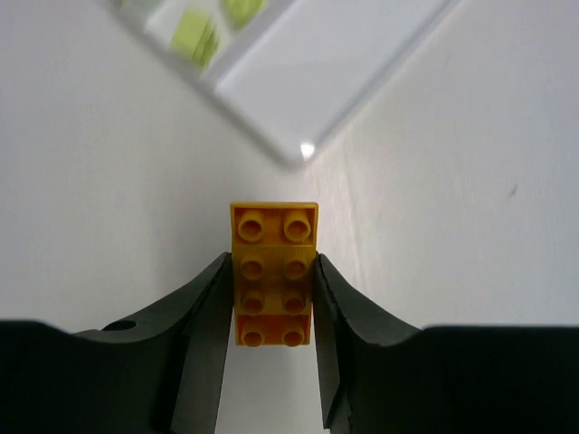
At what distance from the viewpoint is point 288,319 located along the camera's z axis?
0.463 ft

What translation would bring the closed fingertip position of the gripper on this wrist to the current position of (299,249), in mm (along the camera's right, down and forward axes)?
(10, -7, -19)

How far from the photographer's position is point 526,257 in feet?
0.966

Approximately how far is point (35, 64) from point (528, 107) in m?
0.413

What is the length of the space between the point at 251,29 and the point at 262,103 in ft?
0.205

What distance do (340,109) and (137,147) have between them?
0.557ft

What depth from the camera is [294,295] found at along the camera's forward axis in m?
0.133

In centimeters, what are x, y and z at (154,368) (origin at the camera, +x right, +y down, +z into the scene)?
(-2.2, 2.4, 5.8)

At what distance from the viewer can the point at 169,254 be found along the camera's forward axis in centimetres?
29.1

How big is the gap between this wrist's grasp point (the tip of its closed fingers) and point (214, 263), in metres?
0.029

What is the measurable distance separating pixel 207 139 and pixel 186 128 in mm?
19

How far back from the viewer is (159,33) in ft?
0.953

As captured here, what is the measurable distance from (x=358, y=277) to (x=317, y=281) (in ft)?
0.588

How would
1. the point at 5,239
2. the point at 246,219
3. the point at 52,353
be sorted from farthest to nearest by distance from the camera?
the point at 5,239
the point at 246,219
the point at 52,353

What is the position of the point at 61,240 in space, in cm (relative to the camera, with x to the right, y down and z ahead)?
(-18.8, 1.5, 28.9)

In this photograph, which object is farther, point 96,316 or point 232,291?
point 96,316

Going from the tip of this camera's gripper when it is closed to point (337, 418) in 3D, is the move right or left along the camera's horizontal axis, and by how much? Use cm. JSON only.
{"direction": "right", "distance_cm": 1.7}

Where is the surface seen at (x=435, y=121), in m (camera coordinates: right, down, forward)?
(0.122, -0.084, 0.294)

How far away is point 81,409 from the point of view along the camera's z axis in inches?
1.73

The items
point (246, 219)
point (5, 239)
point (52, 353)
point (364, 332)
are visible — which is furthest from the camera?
point (5, 239)

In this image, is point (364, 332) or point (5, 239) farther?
point (5, 239)

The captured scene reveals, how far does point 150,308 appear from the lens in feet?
0.289

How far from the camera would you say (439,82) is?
0.295 meters

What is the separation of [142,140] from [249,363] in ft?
0.667

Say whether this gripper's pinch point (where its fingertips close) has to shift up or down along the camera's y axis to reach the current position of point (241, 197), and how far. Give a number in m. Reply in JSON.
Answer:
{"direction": "up", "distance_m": 0.037}

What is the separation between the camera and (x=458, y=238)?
0.294 metres
